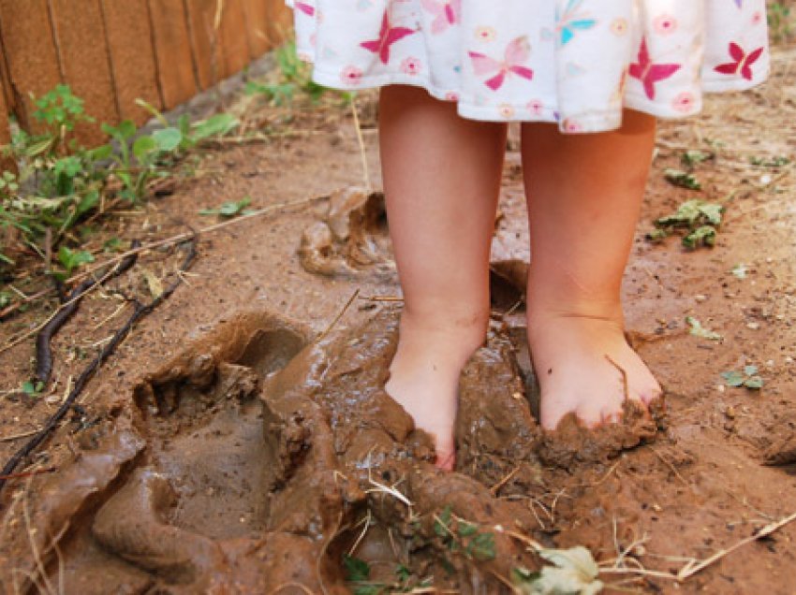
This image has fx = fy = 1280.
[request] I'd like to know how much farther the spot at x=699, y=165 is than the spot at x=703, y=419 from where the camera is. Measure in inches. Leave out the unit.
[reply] 13.2
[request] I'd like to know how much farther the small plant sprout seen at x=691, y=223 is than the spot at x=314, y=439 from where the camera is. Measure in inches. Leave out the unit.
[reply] 8.9
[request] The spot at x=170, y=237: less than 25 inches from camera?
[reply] No
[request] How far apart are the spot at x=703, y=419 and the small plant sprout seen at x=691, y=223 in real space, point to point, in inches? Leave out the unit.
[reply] 9.8
